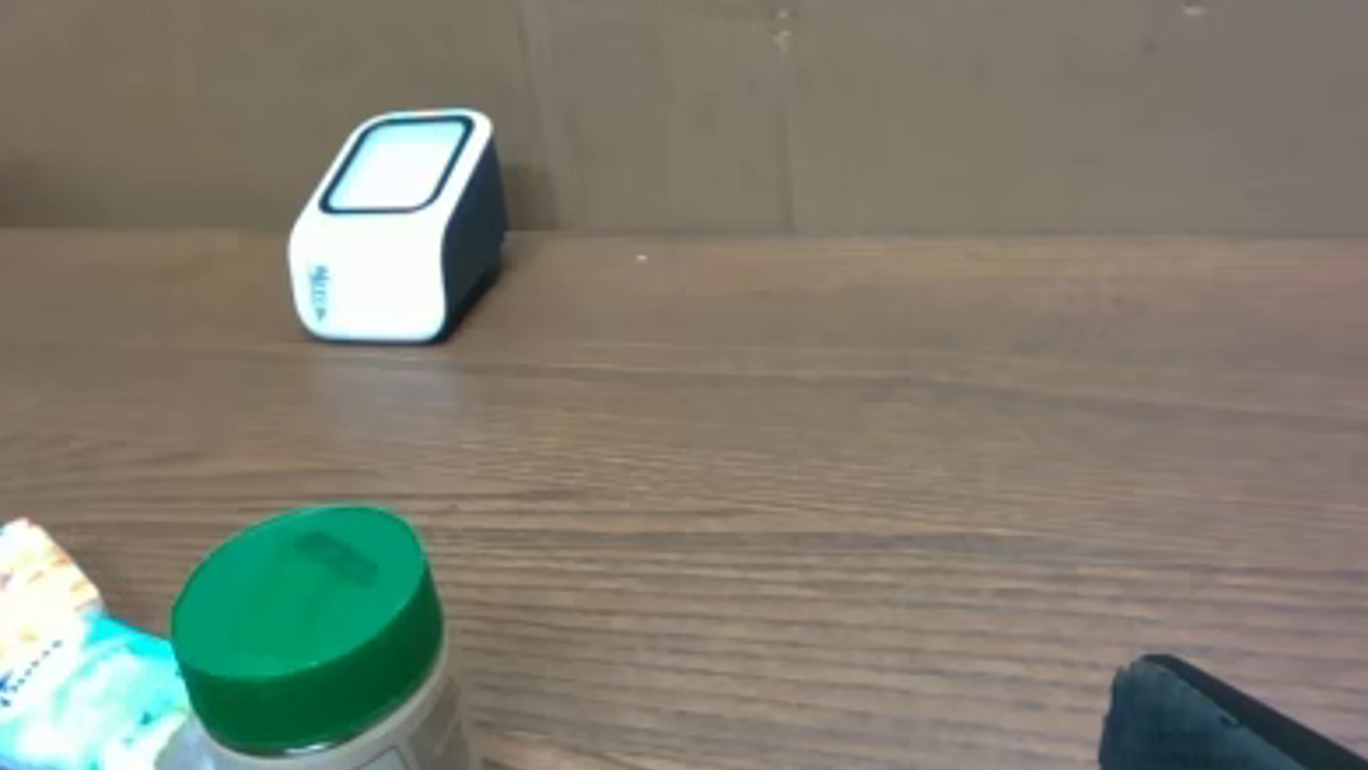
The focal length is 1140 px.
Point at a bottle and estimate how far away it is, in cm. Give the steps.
Location: (306, 617)
Endpoints: (211, 748), (450, 668)
Span in the image = √((450 - 211)² + (748 - 668)²) = 252 px
Actual span ≈ 5.9 cm
Depth = focal length × actual span / span in the image = 1140 × 5.9 / 252 = 26.7 cm
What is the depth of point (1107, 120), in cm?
55.5
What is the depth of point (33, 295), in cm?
74.9
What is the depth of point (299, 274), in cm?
59.6
